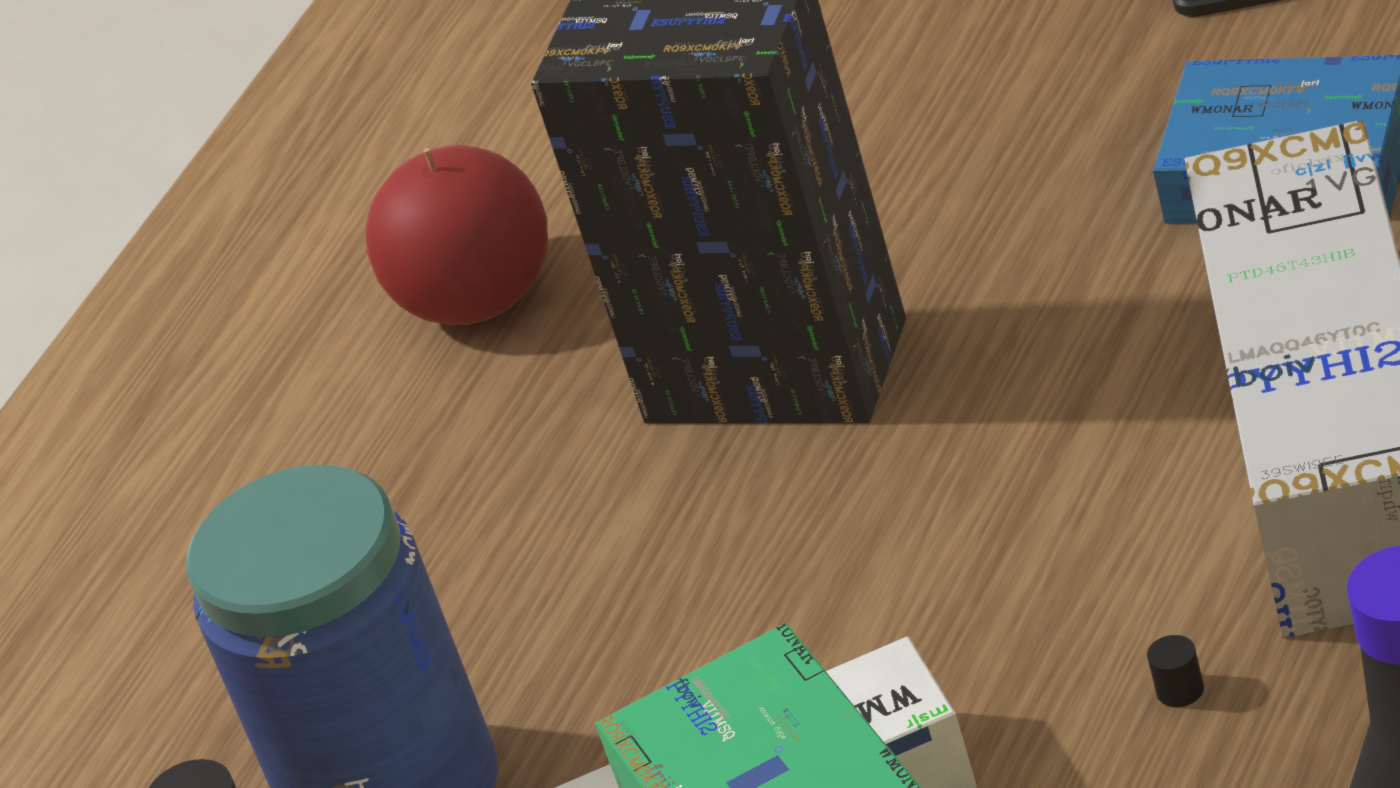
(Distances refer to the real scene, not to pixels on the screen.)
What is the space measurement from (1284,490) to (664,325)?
0.928ft

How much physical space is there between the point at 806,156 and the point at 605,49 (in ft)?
0.276

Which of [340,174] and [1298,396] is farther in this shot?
[340,174]

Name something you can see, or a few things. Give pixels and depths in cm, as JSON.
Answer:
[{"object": "jar", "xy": [334, 638], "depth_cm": 145.4}]

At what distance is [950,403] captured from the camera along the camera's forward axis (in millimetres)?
1647

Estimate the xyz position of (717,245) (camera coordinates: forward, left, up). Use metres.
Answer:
(1.607, -0.007, 0.056)

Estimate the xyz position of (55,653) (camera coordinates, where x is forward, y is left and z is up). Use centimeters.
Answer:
(166.4, 25.0, -10.1)

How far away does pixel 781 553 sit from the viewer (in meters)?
1.605

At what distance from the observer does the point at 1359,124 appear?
1609mm

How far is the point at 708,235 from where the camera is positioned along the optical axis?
1.604 m

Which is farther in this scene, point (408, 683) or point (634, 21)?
point (634, 21)

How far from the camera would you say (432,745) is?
1499 millimetres

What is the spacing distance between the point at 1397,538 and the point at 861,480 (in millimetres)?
233

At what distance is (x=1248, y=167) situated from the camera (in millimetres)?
1606

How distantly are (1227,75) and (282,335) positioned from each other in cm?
40.5

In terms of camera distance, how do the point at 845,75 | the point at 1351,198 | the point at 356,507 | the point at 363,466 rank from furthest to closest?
1. the point at 845,75
2. the point at 363,466
3. the point at 1351,198
4. the point at 356,507

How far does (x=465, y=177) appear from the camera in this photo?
1.721 m

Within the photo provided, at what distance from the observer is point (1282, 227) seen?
5.165ft
